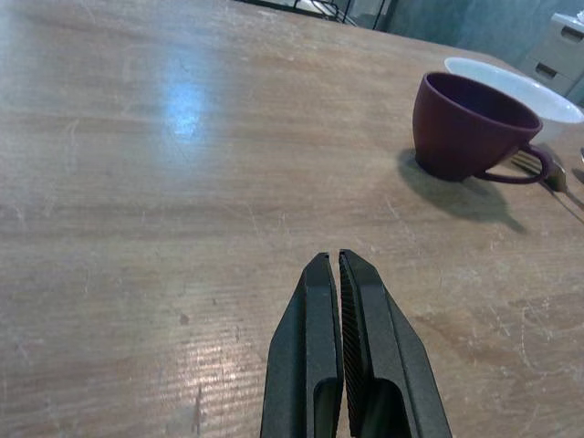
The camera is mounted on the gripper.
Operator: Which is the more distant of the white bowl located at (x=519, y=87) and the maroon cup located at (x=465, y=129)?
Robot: white bowl
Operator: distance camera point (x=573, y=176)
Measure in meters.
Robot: 0.380
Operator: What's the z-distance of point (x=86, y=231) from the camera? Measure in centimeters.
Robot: 17.2
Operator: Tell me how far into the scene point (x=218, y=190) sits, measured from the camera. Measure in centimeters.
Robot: 22.0
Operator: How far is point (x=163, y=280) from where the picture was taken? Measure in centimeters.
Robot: 16.3
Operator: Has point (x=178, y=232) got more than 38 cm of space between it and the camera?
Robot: No
